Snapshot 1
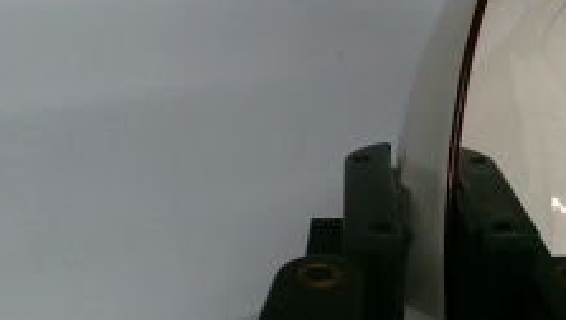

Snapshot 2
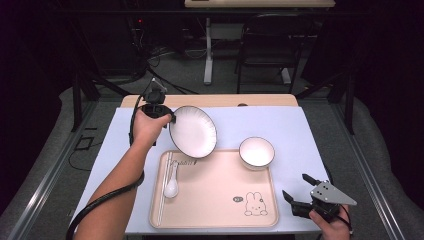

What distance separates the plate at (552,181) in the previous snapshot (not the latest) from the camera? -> 17.8 centimetres.
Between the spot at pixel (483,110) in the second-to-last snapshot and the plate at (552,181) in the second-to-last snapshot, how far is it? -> 3.9 centimetres.
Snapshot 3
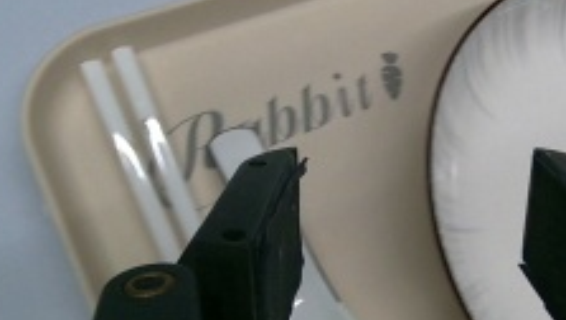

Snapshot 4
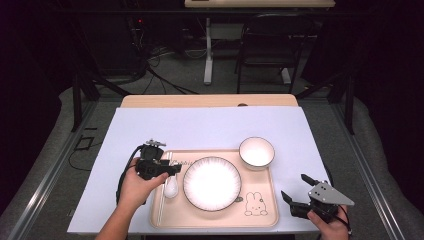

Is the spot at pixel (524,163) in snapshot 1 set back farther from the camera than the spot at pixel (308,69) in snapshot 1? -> No.
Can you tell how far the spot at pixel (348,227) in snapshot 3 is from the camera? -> 18.7 centimetres.
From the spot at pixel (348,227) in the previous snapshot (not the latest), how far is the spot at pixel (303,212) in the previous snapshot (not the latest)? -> 1.6 centimetres.
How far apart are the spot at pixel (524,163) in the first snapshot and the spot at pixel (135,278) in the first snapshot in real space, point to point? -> 15.9 centimetres.
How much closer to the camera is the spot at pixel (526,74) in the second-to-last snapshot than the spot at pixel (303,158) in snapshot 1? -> 3.8 centimetres.
